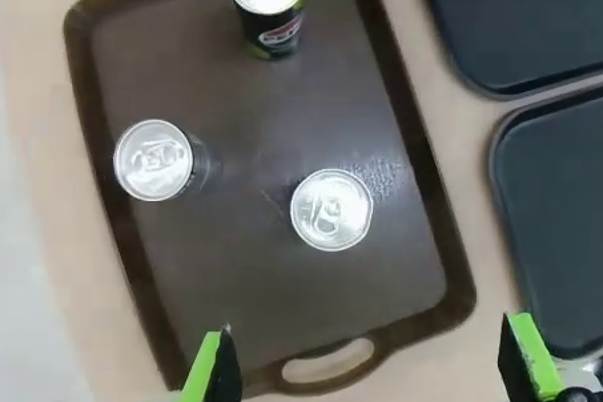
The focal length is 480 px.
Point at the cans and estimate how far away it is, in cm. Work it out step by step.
Pixel: (329, 209)
Opposite edges: (290, 210), (373, 210)
Span in the image = 373 - 290 = 83 px
Real span ≈ 5.2 cm
Depth = focal length × real span / span in the image = 480 × 5.2 / 83 = 30.1 cm
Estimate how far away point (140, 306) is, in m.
0.39
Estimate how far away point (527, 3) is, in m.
0.45
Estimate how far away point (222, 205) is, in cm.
41.2
